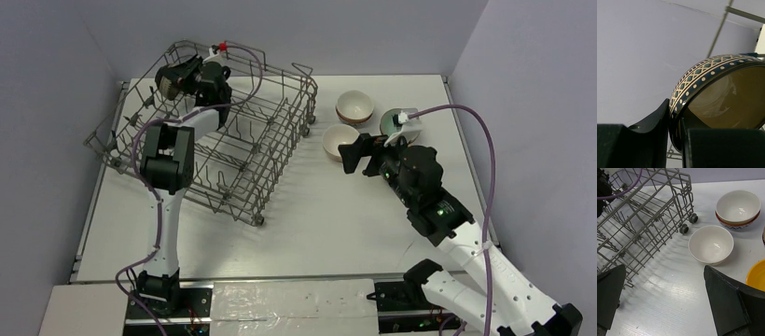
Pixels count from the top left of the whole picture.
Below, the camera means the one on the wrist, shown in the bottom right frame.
Operator: My fingers vs the orange-yellow bowl near (764, 274): how far apart, left to right? Give it in inches. Use signs: + is right.
Robot: 8.3
Operator: My fingers vs the cream bowl near (711, 244): how far apart, left to right? Give it in inches. Count right as positive.
Robot: 5.3
Operator: Along the approach vector, what's the offset from the TCP to the cream bowl near (711, 244)? Give it in inches.
Robot: 8.0
